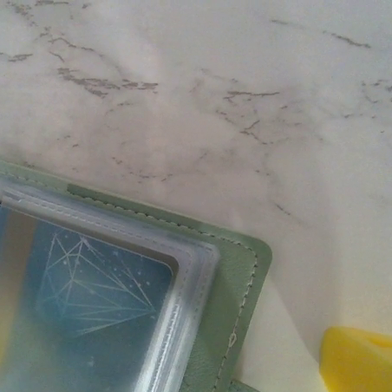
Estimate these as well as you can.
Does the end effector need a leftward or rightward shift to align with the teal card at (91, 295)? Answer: left
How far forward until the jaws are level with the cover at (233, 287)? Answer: 0.8 cm
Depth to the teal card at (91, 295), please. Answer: 9.1 cm
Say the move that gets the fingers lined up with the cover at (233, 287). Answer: right 2.2 cm; up 1.3 cm
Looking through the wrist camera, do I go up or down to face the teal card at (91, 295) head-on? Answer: up
